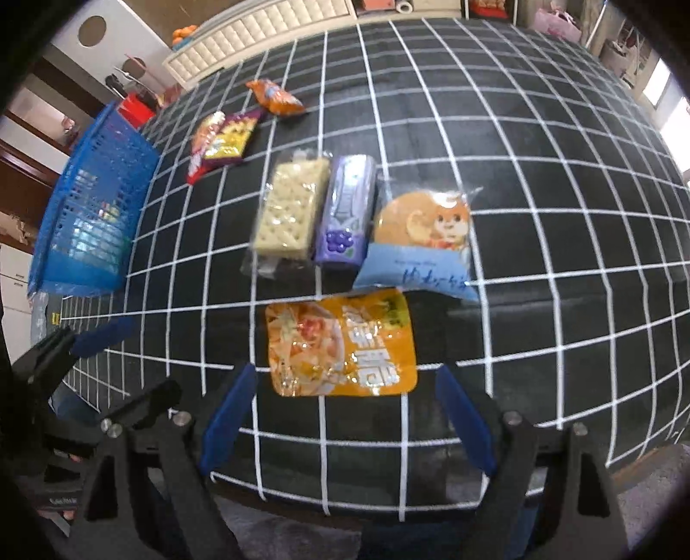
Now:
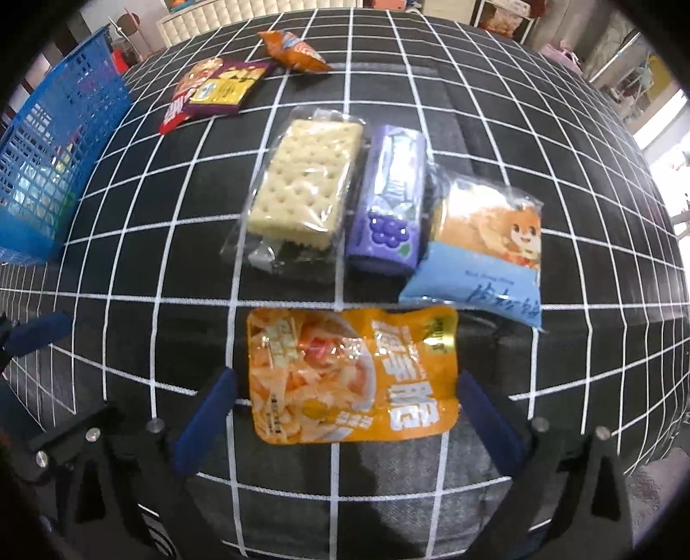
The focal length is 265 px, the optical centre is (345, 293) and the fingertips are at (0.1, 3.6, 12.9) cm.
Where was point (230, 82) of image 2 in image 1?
[231, 135]
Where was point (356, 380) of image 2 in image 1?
[331, 347]
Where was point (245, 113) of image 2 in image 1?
[248, 161]
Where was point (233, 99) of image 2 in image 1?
[237, 150]
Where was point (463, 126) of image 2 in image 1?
[417, 132]
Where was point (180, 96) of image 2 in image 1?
[197, 152]
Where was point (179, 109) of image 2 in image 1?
[198, 163]
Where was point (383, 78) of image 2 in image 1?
[350, 105]
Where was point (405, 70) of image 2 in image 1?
[369, 91]
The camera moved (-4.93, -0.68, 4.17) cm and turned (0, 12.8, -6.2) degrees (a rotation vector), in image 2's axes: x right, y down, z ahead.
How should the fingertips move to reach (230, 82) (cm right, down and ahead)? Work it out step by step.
Match in image 1: (231, 135)
Lens distortion: too large to triangulate
Depth by eye: about 13.6 cm
Right of the camera: about -8.7 cm
Down from the camera: about -15.8 cm
From the fingertips = (right, down, depth) - fingertips = (-8.7, -15.8, 13.6) - (0.1, 3.6, 12.9) = (-8.8, -19.4, 0.7) cm
Between the fingers? no
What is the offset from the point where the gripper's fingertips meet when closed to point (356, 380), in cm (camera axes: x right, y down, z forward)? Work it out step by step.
Match in image 1: (331, 347)
Lens distortion: small
Without the rotation = (331, 347) rotated by (0, -12.8, 6.2) degrees = (264, 344)
Parallax in x = 264 - 356 = -92 px
Pixels from centre = 264 - 345 = -81 px
Depth = (focal length * move right - pixels from centre * move ahead) / parallax = (265 * (-4.93) - (-81) * 4.17) / (-92) = (-1306.45 - (-337.77)) / (-92) = -968.68 / (-92) = 10.5 cm
Right of the camera = (x - centre x) * depth / focal length = (356 - 345) * 10.5 / 265 = 0.4 cm
Down from the camera = (y - centre y) * depth / focal length = (380 - 293) * 10.5 / 265 = 3.4 cm
From the fingertips = (right, down, depth) - fingertips = (0.4, 3.4, 10.5) - (0.1, 3.6, 12.9) = (0.3, -0.2, -2.4) cm
Between the fingers? yes
